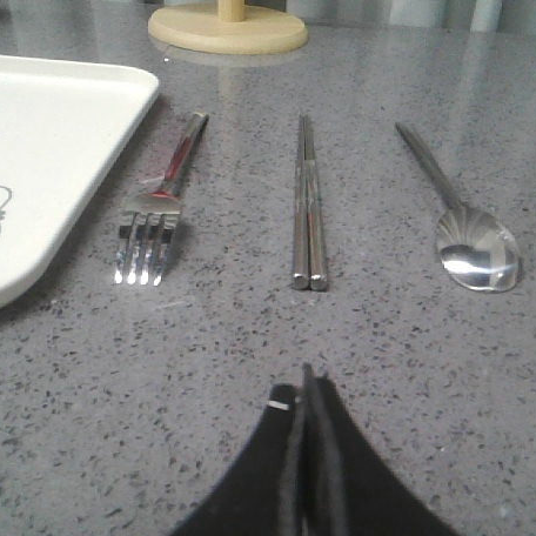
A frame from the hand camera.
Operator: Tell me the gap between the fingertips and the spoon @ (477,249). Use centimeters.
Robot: 17.0 cm
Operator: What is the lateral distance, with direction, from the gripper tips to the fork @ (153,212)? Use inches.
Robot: Left by 2.5 in
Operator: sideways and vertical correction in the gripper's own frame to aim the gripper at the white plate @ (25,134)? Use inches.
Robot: Left by 6.1 in; up by 1.1 in
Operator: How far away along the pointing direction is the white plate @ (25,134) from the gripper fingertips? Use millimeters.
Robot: 231 mm
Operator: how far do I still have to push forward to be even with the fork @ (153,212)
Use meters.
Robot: 0.139 m
